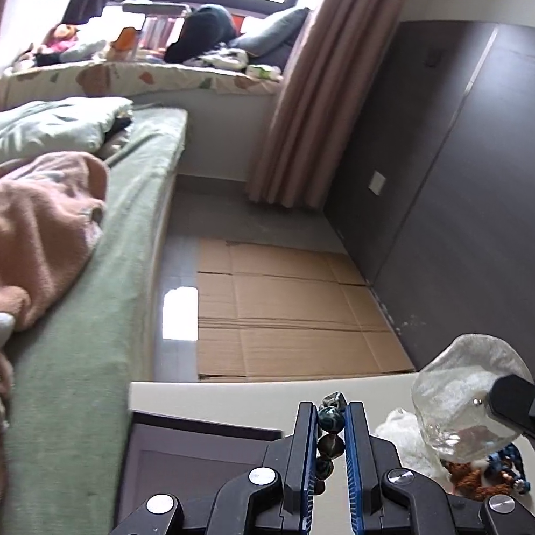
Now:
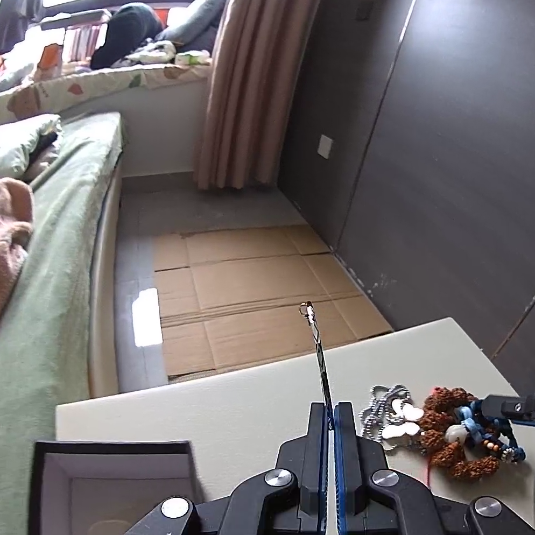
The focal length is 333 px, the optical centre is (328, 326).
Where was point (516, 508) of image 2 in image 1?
hidden
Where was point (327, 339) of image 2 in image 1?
[352, 367]
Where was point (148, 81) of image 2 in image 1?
[218, 86]
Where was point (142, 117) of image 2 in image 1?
[207, 120]
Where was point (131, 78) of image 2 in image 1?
[203, 79]
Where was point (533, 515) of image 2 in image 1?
out of view
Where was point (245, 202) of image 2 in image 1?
[291, 221]
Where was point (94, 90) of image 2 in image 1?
[165, 83]
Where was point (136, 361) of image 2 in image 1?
[168, 353]
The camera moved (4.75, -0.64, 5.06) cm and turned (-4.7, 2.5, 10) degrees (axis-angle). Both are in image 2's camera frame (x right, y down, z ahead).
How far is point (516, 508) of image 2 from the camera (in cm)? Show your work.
Same point in image 1: hidden, so can't triangulate
Estimated depth ≈ 22.6 cm
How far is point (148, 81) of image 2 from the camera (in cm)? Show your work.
Same point in image 1: (218, 86)
Lens distortion: too large to triangulate
Estimated depth ≈ 97.4 cm
